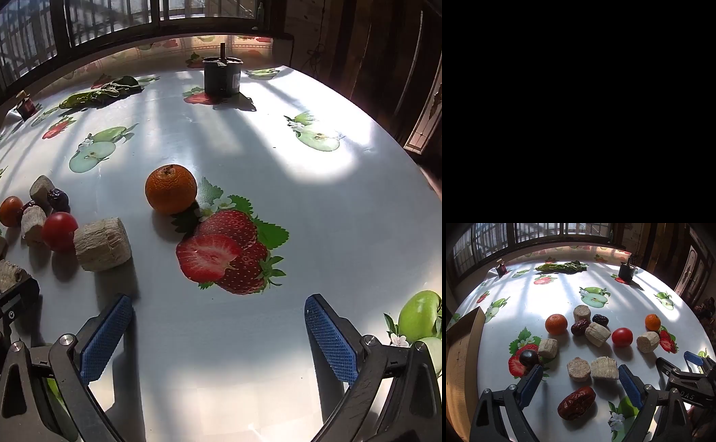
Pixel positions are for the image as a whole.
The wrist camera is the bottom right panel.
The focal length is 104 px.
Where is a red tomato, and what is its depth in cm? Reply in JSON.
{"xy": [621, 337], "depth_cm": 13.1}
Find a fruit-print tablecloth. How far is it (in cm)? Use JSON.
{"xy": [554, 293], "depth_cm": 21.8}
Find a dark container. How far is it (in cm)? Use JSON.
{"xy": [626, 271], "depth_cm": 27.8}
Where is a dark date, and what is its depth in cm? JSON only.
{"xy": [600, 320], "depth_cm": 15.6}
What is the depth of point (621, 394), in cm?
10.7
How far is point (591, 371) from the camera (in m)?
0.113
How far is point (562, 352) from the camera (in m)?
0.137
